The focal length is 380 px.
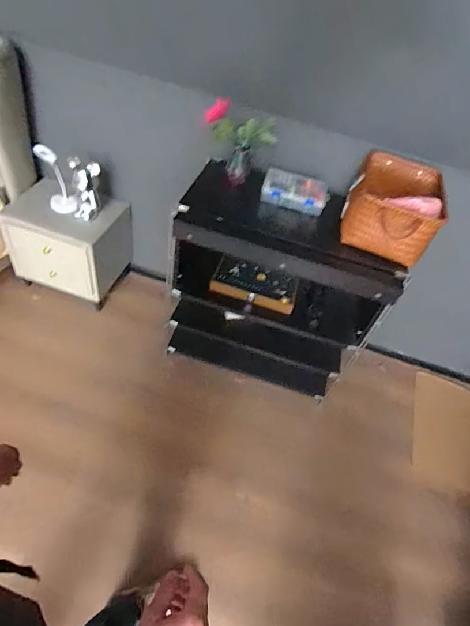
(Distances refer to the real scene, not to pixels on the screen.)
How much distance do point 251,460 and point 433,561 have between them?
780 millimetres

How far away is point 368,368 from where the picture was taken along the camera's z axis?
2.141 meters

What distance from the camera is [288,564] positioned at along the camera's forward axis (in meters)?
1.366

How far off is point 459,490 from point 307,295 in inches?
43.15

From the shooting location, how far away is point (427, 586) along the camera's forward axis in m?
1.348

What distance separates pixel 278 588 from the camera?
132.9 cm

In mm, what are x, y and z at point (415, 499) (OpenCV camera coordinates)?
(800, 826, 1662)

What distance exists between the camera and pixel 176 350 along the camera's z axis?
6.217 feet

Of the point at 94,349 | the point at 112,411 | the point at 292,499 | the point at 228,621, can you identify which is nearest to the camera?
the point at 228,621

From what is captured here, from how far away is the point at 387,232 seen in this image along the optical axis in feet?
3.934

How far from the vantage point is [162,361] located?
6.194 ft

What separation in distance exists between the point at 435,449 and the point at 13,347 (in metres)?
2.089

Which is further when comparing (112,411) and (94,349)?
(94,349)

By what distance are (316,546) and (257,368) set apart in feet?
2.490

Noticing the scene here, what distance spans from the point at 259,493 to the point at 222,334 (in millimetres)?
706

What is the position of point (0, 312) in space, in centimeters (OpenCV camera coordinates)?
(-119.3, -0.1, 193.4)

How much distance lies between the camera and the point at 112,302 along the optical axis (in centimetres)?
212.3

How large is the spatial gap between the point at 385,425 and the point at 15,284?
2083mm

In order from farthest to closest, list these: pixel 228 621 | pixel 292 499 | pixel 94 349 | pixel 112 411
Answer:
1. pixel 94 349
2. pixel 112 411
3. pixel 292 499
4. pixel 228 621

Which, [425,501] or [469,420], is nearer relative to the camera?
[425,501]

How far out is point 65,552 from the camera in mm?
1362

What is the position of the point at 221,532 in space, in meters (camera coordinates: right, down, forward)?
(-0.050, 0.840, 1.441)

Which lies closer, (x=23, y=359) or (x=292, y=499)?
(x=292, y=499)
